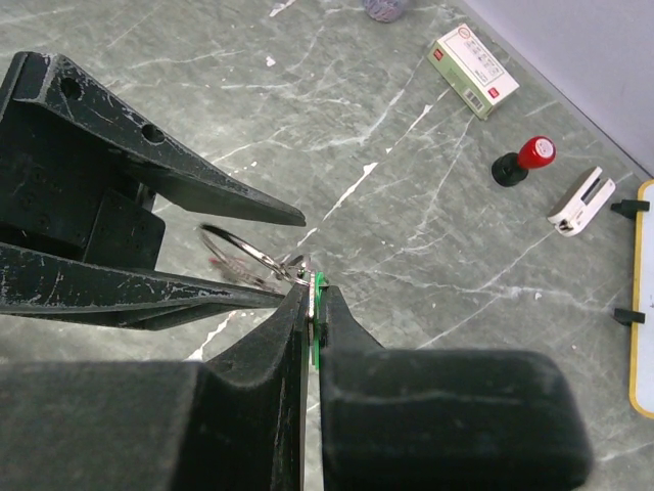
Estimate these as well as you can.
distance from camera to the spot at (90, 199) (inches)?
Around 7 in.

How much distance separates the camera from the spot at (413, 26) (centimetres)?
I'd estimate 54 cm.

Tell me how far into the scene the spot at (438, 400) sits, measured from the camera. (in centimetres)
Close to 4 cm.

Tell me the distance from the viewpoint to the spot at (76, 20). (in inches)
I'd estimate 18 in.

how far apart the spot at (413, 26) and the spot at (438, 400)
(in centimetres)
It comes to 60 cm.

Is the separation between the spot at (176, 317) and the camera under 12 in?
yes

